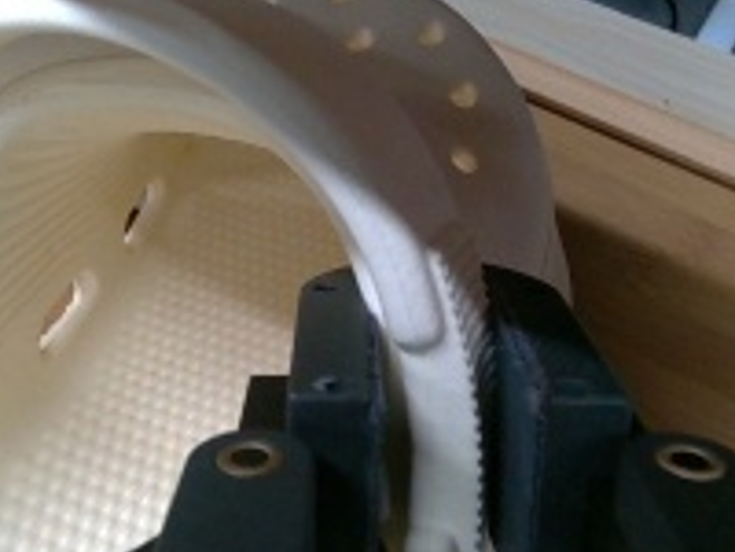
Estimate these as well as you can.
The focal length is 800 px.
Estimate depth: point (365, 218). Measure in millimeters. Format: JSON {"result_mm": 83}
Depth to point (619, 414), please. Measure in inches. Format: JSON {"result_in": 2.9}
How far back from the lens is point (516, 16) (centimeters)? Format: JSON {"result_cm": 36.4}
